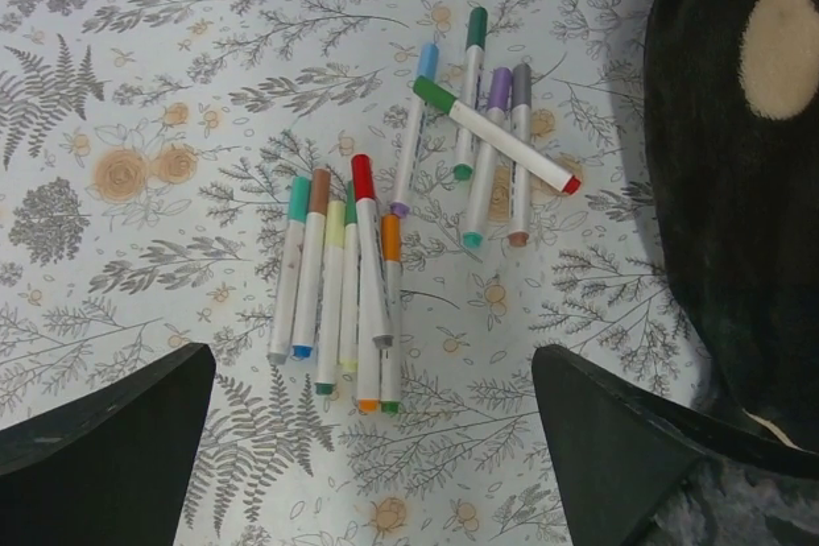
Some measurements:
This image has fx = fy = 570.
Operator: Left or right of the gripper: the capped pens near (351,282)?
Robot: Left.
Operator: Would a 60 mm advance of the TCP along its approach vector fall short of the capped pens near (351,282)?
Robot: Yes.
